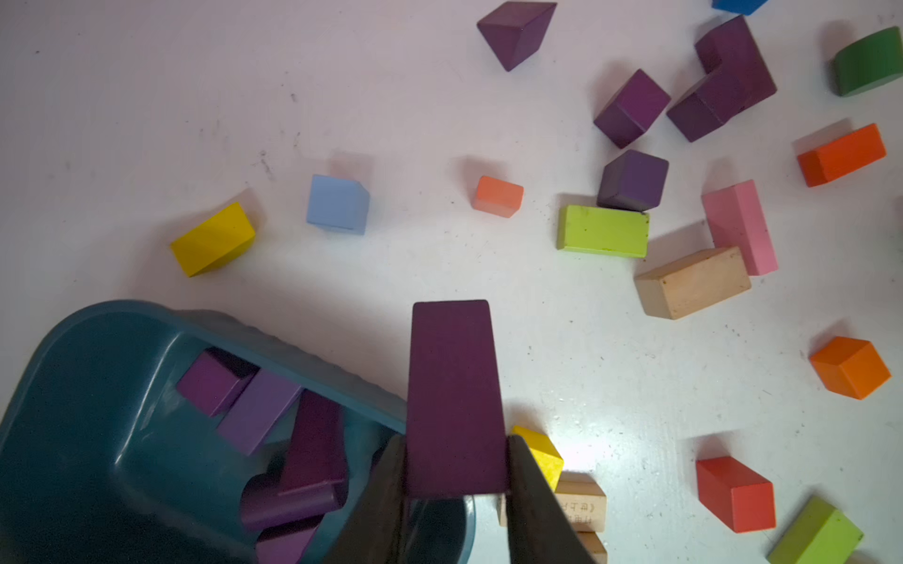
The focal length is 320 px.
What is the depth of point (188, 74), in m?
0.226
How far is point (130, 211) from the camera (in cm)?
22.3
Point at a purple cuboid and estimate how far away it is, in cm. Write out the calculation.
Location: (637, 104)
Opposite edges: (615, 95), (650, 126)
Size in the image = √((650 - 615)² + (126 - 95)²) = 47 px
Physical size ≈ 3.1 cm
Distance = focal length × physical size / size in the image = 320 × 3.1 / 47 = 21.1 cm
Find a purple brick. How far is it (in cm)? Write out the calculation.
Location: (456, 421)
Opposite edges: (407, 401), (500, 397)
Size in the image = √((500 - 407)² + (401 - 397)²) = 93 px
Physical size ≈ 2.9 cm
Distance = focal length × physical size / size in the image = 320 × 2.9 / 93 = 10.0 cm
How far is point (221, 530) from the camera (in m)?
0.224
